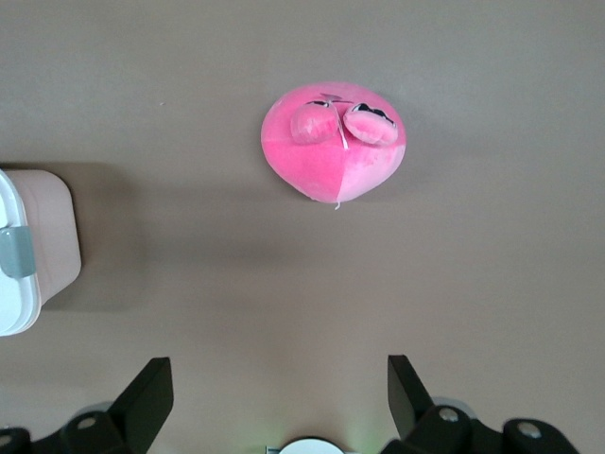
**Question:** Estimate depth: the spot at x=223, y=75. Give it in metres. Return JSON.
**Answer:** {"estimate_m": 0.533}

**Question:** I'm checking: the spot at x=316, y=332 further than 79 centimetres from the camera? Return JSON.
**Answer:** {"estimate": false}

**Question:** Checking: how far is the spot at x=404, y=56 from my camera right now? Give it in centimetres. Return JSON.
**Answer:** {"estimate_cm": 51.2}

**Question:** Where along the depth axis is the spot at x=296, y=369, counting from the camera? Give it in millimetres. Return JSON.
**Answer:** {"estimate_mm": 650}

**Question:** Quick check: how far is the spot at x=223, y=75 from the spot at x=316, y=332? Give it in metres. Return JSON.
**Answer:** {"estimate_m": 0.437}

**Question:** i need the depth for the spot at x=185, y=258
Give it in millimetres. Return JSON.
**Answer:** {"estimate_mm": 610}

